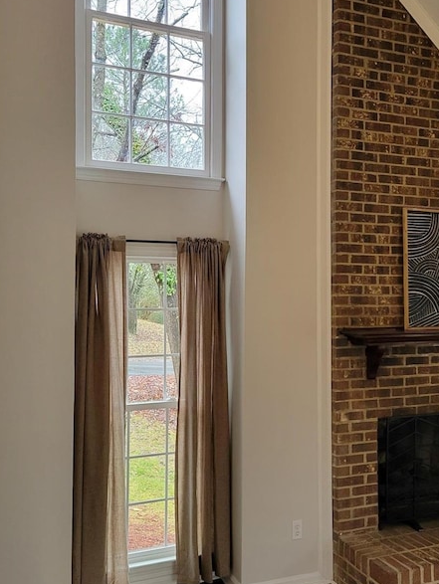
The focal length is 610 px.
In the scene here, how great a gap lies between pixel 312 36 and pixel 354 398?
2.10 meters

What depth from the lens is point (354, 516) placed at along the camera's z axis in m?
3.49

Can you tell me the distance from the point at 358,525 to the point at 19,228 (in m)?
2.46

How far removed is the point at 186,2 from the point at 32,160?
1.48 m

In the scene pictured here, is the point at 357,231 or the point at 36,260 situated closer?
the point at 36,260

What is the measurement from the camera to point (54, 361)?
2.97 meters

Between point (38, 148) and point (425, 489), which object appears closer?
point (38, 148)

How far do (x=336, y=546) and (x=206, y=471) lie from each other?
2.84 ft

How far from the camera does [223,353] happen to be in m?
3.44

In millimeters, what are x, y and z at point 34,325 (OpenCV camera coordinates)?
(-874, 159, 2932)

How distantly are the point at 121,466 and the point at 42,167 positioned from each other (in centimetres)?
157

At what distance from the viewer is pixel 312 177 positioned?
349 centimetres

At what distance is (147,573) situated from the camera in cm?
342

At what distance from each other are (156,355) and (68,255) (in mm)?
850

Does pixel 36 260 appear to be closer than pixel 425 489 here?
Yes

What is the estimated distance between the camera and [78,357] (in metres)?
3.15

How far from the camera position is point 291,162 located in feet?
11.3

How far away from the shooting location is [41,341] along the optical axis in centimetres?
295

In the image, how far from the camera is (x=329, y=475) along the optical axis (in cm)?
349

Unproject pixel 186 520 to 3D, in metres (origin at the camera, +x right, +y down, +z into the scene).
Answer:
(-0.18, 1.25, 3.38)

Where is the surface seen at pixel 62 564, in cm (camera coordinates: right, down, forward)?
(-75, 131, 299)
